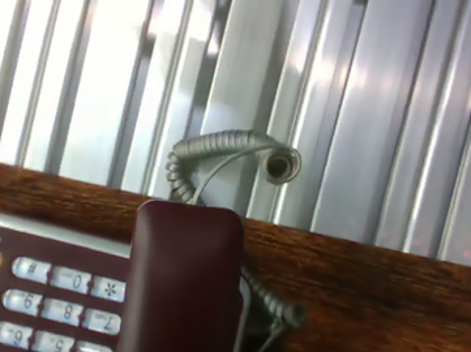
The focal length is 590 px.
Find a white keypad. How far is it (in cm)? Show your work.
Pixel: (31, 269)
Edges: (12, 264), (47, 273)
Size in pixels = sqrt((47 - 12)^2 + (273 - 264)^2) = 36 px
Actual size: about 2.1 cm
Distance = focal length * actual size / size in pixels = 590 * 2.1 / 36 = 34.4 cm
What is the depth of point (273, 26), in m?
0.357
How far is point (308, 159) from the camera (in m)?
0.357
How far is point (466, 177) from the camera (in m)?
0.353
